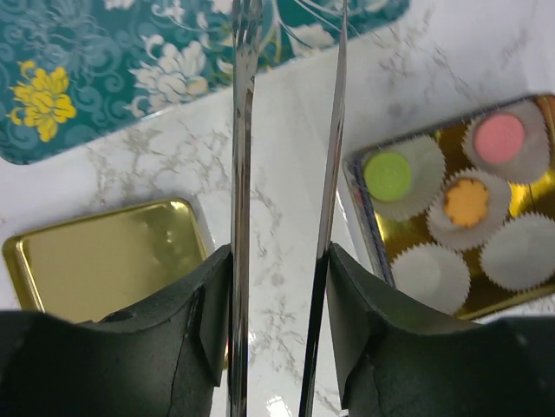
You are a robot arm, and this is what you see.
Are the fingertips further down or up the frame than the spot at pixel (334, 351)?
In the frame, the fingertips appear further up.
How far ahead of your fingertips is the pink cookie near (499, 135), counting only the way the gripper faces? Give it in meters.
Around 0.165 m to go.
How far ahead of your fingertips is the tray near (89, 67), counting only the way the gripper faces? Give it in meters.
Around 0.197 m to go.
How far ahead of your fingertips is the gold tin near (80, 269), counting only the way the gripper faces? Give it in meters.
Around 0.077 m to go.
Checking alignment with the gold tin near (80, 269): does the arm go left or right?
Left, that's it.
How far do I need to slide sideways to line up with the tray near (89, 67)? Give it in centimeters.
About 16.3 cm left, I think.
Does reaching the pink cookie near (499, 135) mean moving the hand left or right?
The pink cookie near (499, 135)? right.
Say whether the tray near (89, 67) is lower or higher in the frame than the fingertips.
In the frame, the tray near (89, 67) appears higher than the fingertips.
